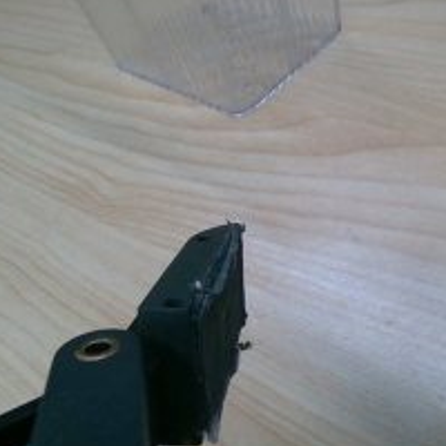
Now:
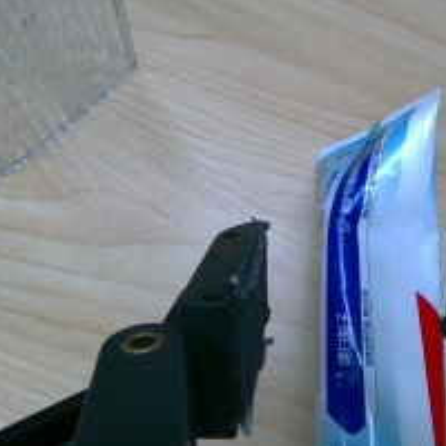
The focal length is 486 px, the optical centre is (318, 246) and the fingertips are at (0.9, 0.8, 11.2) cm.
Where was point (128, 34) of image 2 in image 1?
[338, 8]
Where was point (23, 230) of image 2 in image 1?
[264, 151]
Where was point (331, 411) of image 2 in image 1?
out of view
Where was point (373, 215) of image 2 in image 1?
out of view
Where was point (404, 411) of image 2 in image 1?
out of view
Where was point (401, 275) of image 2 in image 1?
out of view
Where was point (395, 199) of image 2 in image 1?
out of view
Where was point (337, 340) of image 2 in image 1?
out of view
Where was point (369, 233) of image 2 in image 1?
out of view
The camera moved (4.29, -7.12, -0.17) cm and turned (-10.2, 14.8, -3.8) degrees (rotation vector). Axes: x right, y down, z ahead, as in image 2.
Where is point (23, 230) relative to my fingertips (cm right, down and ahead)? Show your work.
Match in image 1: (264, 151)
Lens distortion: small
Corrected for the turn = (264, 151) rotated by (10.2, -14.8, 3.8) degrees = (133, 38)
Disparity in y = 38 - 230 = -192 px
Pixels from centre = 38 - 246 = -208 px
Depth = (focal length · move down - pixels from centre · move ahead) / disparity = (486 · (-7.12) - (-208) · (-0.17)) / (-192) = (-3460.32 - 35.36) / (-192) = -3495.68 / (-192) = 18.2 cm
Right of the camera ≈ -11.2 cm
Down from the camera ≈ -0.6 cm
Offset = (right, down, depth) - fingertips = (-11.2, -0.6, 18.2) - (0.9, 0.8, 11.2) = (-12.1, -1.4, 7.0) cm
Is that point where the fingertips would close? no
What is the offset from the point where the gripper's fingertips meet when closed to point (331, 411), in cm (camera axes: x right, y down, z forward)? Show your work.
Match in image 1: out of view, so can't triangulate
Depth ≈ 13.1 cm
Right of the camera = (x - centre x) · depth / focal length = (331 - 318) · 13.1 / 486 = 0.4 cm
Down from the camera = (y - centre y) · depth / focal length = (411 - 246) · 13.1 / 486 = 4.4 cm
Offset = (right, down, depth) - fingertips = (0.4, 4.4, 13.1) - (0.9, 0.8, 11.2) = (-0.5, 3.6, 1.9) cm
Is that point where the fingertips would close? no
